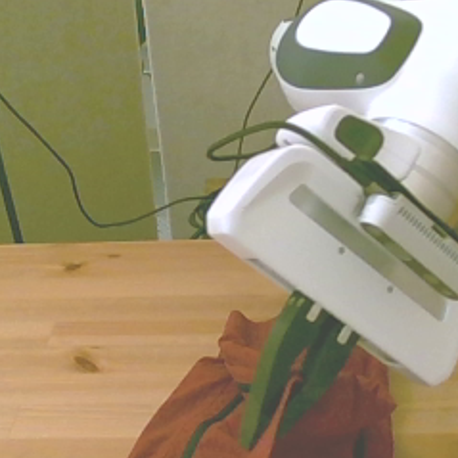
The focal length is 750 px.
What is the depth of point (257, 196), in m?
0.451
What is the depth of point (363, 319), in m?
0.490
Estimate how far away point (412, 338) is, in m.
0.506
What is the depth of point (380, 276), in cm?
49.3
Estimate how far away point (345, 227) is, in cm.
48.3
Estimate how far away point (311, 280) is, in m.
0.473
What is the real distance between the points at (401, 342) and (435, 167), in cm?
11.6
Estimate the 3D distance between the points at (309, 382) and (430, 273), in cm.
11.3
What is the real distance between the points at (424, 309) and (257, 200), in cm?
14.4
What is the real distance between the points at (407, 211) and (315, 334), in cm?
9.8
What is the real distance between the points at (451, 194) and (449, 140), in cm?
3.4
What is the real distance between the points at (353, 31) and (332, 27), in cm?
1.9
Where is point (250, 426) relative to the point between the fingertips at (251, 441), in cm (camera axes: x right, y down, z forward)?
-0.1, -1.1, -0.8
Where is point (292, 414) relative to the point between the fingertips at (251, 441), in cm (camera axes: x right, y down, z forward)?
2.6, -1.8, -0.2
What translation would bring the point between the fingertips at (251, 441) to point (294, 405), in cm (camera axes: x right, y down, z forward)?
2.7, -2.4, -0.2
